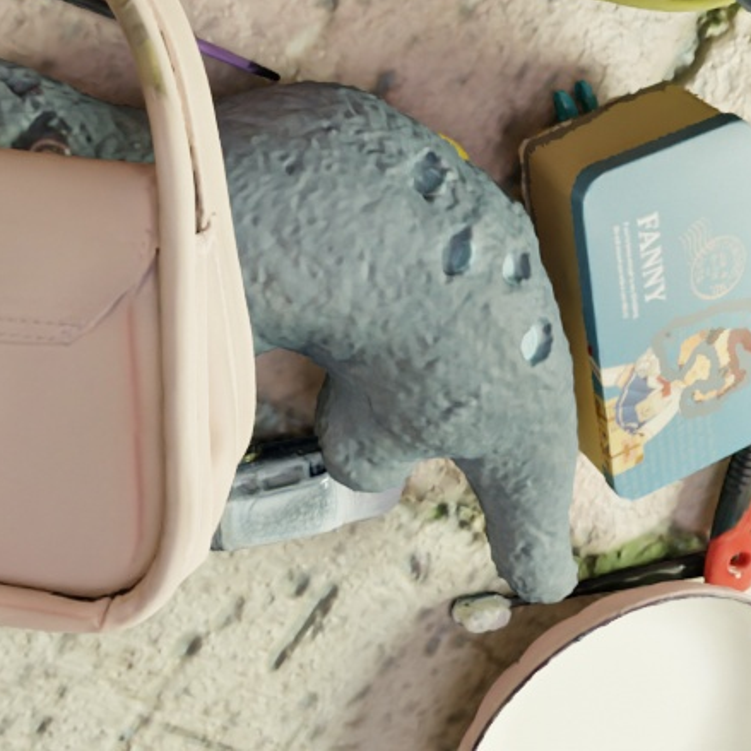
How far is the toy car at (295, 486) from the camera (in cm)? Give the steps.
Opposite edges: (218, 525), (400, 493)
True size ≈ 7.6 cm
Apparent size = √((400 − 218)² + (525 − 493)²) = 185 px
Focal length ≈ 1570 px
Distance from the camera = focal length × true size ÷ apparent size = 1570 × 7.6 ÷ 185 = 64.5 cm
